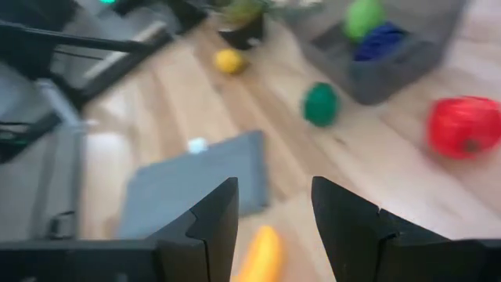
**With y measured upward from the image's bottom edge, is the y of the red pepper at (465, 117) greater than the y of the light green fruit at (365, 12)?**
no

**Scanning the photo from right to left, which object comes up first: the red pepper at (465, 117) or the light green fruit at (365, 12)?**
the red pepper

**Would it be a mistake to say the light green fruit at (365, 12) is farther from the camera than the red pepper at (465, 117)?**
no

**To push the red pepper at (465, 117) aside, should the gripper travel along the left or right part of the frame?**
right

